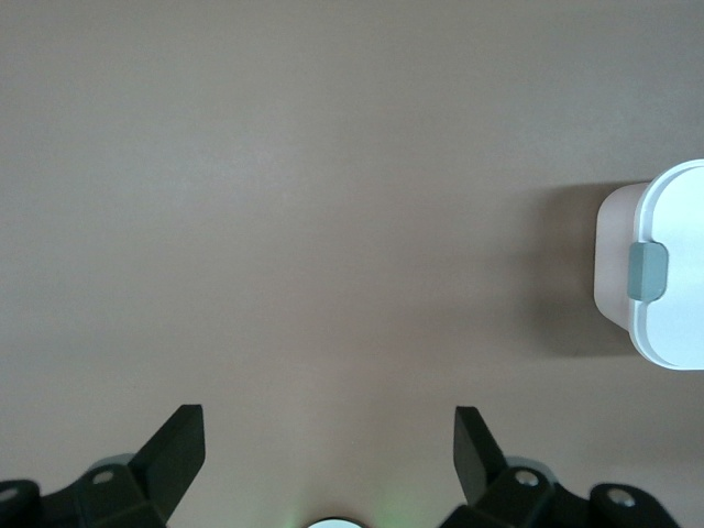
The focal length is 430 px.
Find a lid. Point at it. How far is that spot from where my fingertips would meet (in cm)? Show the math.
Where the fingertips would meet: pixel (328, 429), depth ≈ 16.4 cm
Lid: pixel (666, 274), depth ≈ 46.3 cm
Ahead = object depth − fingertip depth = 46.3 − 16.4 = 29.9 cm
Right of the fingertips ≈ 35.1 cm
Down from the fingertips ≈ -5.6 cm
Total distance = √(ahead² + right² + down²) = √(29.9² + 35.1² + (-5.6)²) = 46.4 cm
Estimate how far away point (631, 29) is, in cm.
56.9
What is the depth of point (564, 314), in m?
0.63
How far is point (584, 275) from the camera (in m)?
0.62
